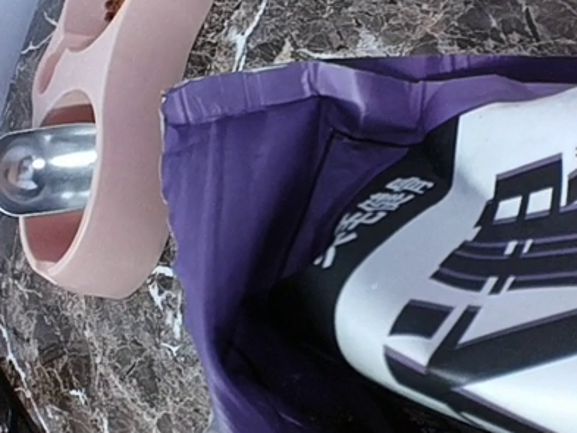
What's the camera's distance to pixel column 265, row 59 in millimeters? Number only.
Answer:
272
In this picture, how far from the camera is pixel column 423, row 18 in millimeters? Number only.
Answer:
209
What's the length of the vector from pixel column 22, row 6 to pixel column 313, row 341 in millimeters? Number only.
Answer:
712
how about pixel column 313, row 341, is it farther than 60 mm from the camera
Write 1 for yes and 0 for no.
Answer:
1
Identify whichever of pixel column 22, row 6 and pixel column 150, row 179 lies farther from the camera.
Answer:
pixel column 22, row 6
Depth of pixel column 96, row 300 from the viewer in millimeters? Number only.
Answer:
358
